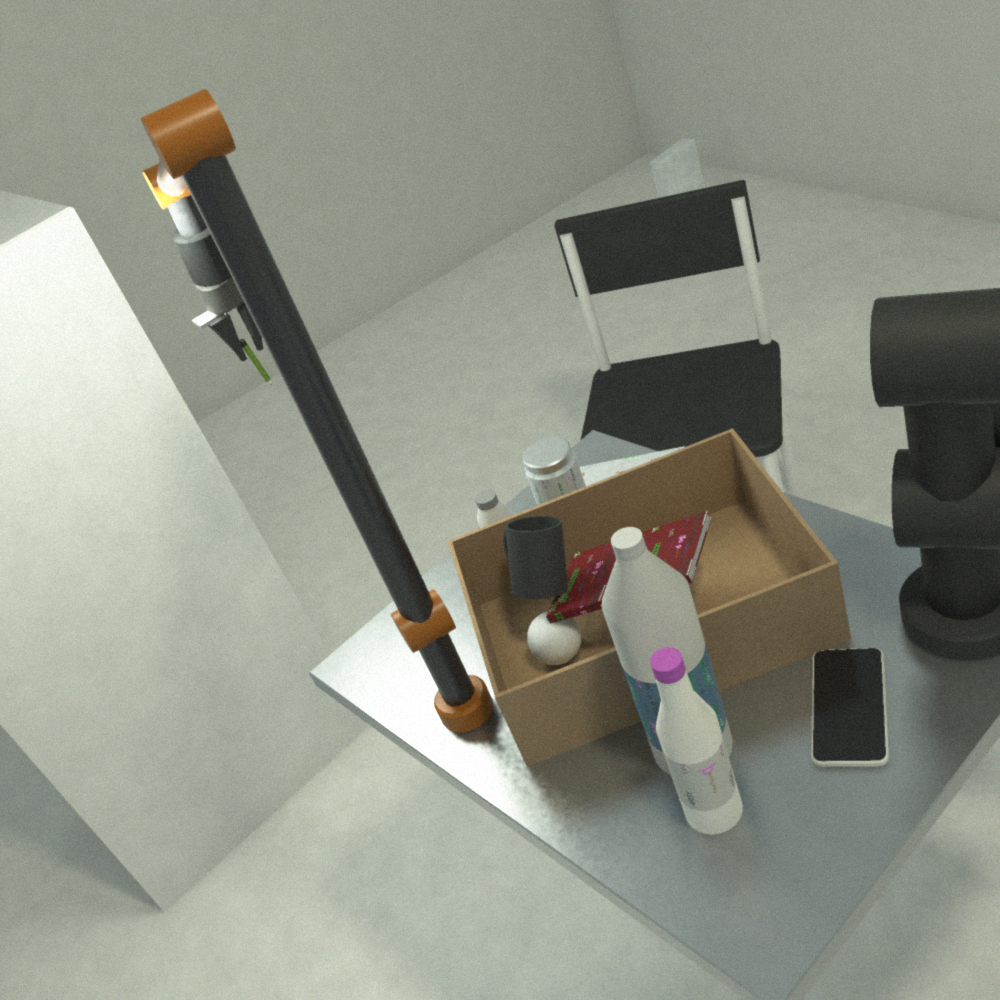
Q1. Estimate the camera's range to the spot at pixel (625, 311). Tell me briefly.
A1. Approximately 3.82 m.

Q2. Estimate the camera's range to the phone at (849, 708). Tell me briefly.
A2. Approximately 1.19 m.

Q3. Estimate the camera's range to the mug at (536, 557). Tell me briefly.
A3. Approximately 1.33 m.

